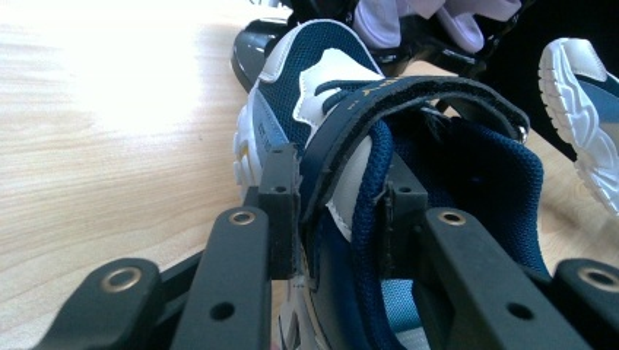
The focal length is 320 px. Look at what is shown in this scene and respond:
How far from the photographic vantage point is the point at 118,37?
0.316 meters

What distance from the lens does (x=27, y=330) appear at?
0.473ft

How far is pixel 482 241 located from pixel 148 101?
0.921ft

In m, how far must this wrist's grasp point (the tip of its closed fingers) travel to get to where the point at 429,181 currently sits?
0.049

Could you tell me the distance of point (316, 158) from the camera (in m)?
0.092

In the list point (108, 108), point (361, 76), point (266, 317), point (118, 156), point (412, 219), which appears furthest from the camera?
point (108, 108)

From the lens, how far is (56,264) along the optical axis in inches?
6.51

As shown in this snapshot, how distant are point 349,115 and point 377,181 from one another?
20 millimetres

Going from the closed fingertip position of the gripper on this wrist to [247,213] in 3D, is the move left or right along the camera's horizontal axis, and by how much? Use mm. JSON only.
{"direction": "left", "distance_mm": 19}

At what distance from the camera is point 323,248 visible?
88 millimetres

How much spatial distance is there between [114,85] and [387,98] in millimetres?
267

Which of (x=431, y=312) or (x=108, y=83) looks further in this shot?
(x=108, y=83)

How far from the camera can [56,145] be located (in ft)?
0.695

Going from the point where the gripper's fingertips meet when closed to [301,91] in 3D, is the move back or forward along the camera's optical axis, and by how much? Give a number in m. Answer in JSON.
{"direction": "forward", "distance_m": 0.030}

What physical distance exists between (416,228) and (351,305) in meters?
0.026

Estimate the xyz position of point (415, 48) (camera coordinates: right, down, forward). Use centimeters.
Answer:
(9.6, -11.5, 28.7)

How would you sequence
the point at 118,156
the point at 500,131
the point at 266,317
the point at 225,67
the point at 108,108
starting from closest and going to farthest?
the point at 266,317, the point at 500,131, the point at 118,156, the point at 108,108, the point at 225,67

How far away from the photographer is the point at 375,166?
0.278 feet

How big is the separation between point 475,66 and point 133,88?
1.132 feet

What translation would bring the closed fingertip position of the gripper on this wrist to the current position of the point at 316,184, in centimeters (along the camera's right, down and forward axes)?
(-0.3, 0.7, -2.0)

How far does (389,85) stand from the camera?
9.1cm

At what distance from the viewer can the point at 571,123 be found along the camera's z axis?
33.7cm

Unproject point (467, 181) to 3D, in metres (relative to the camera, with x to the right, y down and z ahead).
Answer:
(0.055, 0.002, 0.110)

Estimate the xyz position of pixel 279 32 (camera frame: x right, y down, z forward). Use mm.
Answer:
(-39, -188, 417)

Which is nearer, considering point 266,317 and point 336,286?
point 266,317

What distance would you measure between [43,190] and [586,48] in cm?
50.2
